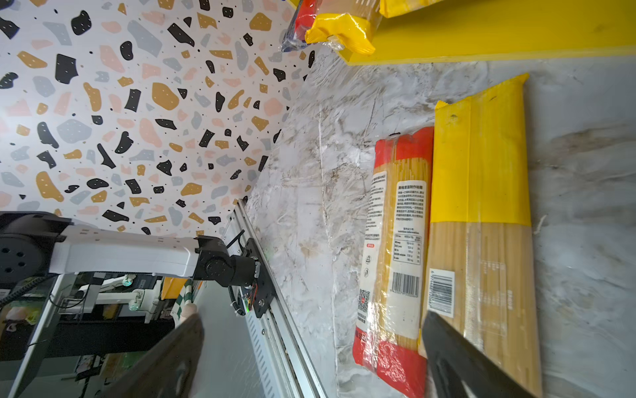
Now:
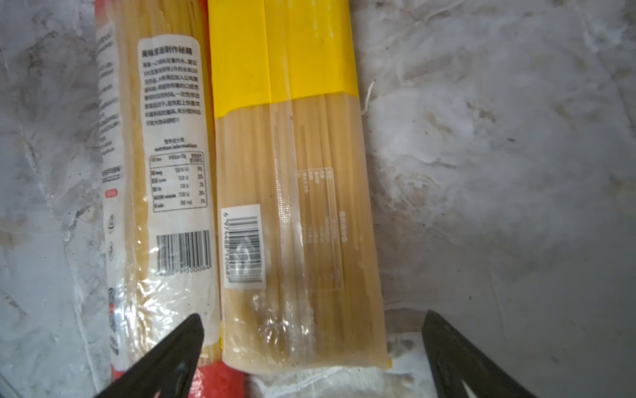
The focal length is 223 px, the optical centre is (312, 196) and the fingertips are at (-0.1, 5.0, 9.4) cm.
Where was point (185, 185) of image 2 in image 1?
[410, 251]
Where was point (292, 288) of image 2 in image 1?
[470, 324]
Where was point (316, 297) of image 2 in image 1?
[486, 334]
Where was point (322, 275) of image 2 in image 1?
[491, 323]
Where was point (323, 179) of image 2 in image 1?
[498, 269]
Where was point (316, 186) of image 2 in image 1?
[492, 271]
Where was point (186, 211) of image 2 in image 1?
[409, 264]
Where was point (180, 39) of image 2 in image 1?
[417, 182]
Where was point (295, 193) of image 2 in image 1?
[478, 272]
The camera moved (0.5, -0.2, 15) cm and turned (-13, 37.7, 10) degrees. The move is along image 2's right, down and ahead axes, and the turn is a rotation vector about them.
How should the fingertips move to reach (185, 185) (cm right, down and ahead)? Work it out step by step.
Same point in image 1: (410, 251)
Lens distortion: small
Corrected for the turn = (410, 251) rotated by (13, -37.7, -10) degrees = (259, 192)
Shift in x = 259 − 185 = 74 px
Pixels from centre = 259 − 312 = -53 px
Depth = (focal length × move right − pixels from centre × move ahead) / shift = (223 × 0.5 − (-53) × 15) / 74 = (111.5 − (-795)) / 74 = 906.5 / 74 = 12.2 cm
Right of the camera = (x − centre x) × depth / focal length = (185 − 312) × 12.2 / 223 = -6.9 cm
Down from the camera = (y − centre y) × depth / focal length = (185 − 196) × 12.2 / 223 = -0.6 cm
From the fingertips = (right, down, depth) − fingertips = (-6.9, -0.6, 12.2) − (-0.1, 5.0, 9.4) = (-6.8, -5.6, 2.8) cm
Between the fingers? no
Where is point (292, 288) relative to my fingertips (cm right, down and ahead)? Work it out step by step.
Same point in image 1: (470, 324)
Lens distortion: small, but non-square pixels can throw off triangulation
Depth ≈ 10.5 cm
Right of the camera ≈ -0.9 cm
Down from the camera ≈ 4.0 cm
From the fingertips = (right, down, depth) − fingertips = (-0.9, 4.0, 10.5) − (-0.1, 5.0, 9.4) = (-0.8, -1.0, 1.1) cm
Between the fingers? maybe
